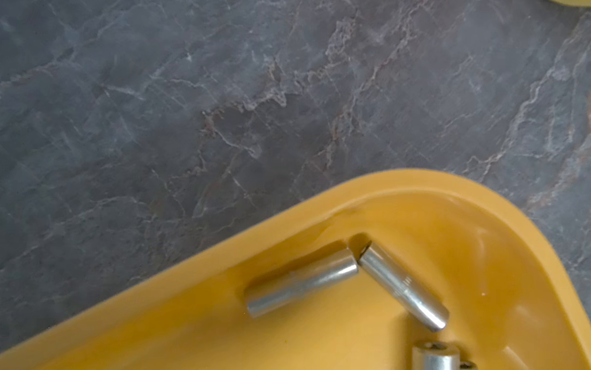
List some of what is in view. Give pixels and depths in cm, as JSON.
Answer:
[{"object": "storage box", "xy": [555, 315], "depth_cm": 8.0}]

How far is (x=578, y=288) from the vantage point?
0.14 metres

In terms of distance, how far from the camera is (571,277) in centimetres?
14.1

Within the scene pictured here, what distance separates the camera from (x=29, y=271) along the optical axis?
0.474ft

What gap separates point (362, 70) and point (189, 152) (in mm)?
85

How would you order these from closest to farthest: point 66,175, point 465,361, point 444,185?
point 444,185 < point 465,361 < point 66,175

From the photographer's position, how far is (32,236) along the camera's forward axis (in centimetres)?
14.7

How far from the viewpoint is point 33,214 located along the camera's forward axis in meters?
0.15

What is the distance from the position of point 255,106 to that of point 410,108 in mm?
72

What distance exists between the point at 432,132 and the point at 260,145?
0.266ft

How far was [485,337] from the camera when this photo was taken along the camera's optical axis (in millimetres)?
121

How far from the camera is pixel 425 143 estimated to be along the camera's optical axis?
15.2cm

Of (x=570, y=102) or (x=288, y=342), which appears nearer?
(x=288, y=342)

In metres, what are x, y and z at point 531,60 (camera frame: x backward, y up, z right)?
(-0.158, 0.060, 0.121)

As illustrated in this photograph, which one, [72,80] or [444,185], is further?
[72,80]

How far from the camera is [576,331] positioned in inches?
2.97

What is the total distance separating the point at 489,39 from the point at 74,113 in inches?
7.51

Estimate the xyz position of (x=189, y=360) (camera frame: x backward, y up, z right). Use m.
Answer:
(-0.134, -0.067, -0.042)
